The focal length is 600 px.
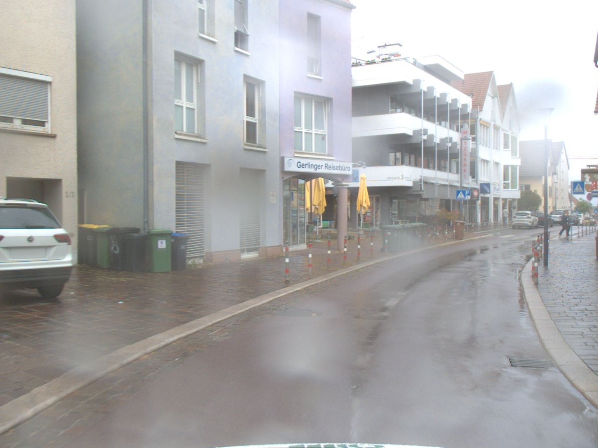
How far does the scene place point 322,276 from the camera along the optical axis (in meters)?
15.1

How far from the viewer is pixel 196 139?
16935mm

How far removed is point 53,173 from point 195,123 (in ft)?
13.5

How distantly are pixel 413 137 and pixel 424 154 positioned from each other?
7.84m

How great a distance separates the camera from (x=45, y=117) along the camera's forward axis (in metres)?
15.7

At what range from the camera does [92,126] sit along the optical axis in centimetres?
1733

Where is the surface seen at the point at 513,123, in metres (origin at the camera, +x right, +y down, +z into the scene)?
(25.89, -11.66, 72.62)

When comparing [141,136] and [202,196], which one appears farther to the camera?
[202,196]

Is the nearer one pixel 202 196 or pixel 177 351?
pixel 177 351

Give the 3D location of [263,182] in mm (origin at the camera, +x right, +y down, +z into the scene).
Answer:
(-1208, -1330, 20378)

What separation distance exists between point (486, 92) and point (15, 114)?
5409 centimetres

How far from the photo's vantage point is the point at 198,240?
57.6 feet

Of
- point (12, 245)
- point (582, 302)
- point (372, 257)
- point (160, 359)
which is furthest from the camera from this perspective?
point (372, 257)

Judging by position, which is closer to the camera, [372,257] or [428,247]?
[372,257]

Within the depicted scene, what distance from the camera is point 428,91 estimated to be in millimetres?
46024

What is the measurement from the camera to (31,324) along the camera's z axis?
30.7 feet

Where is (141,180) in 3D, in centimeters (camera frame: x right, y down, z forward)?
(-416, -109, 1602)

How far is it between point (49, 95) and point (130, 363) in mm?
11541

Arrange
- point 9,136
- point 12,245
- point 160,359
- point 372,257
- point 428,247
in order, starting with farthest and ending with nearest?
point 428,247 > point 372,257 > point 9,136 > point 12,245 > point 160,359

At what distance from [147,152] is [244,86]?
4.77 metres

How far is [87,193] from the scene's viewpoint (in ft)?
57.5

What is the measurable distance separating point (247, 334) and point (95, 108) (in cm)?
1165

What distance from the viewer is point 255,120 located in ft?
66.1
